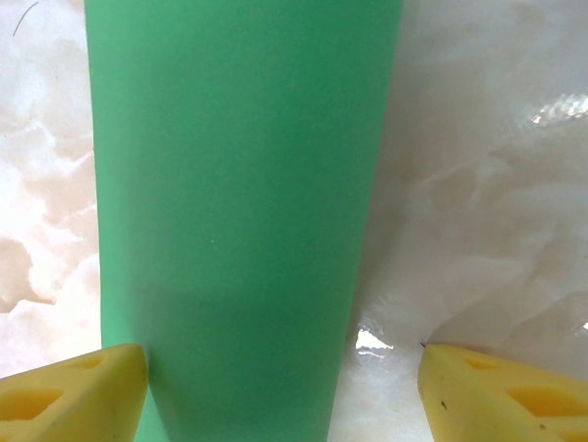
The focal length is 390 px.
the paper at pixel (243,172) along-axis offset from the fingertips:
7 mm.
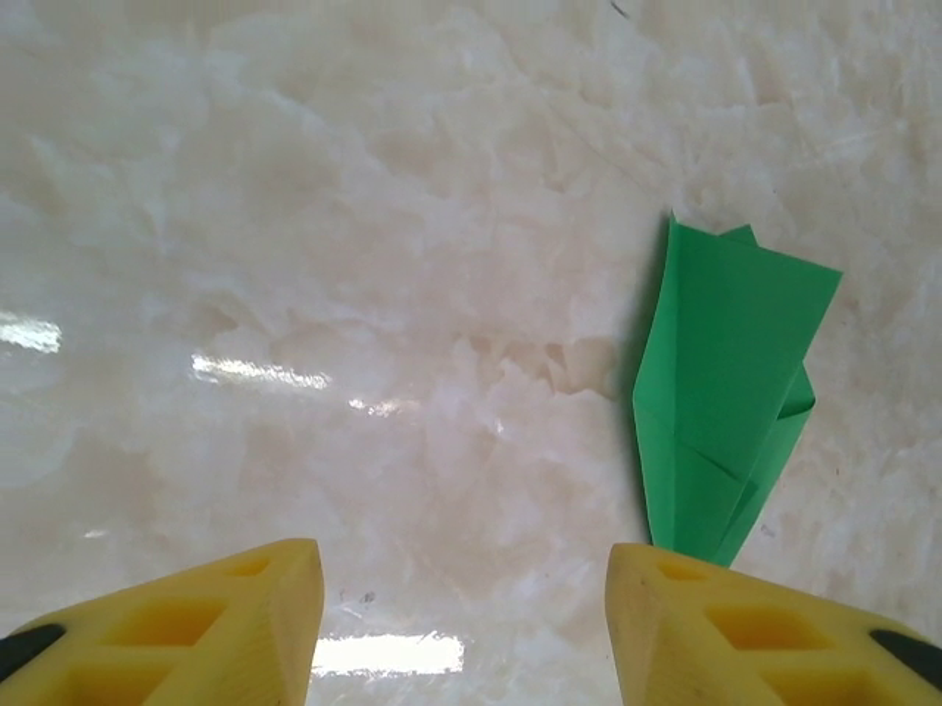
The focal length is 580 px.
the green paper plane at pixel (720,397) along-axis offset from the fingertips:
157 mm.
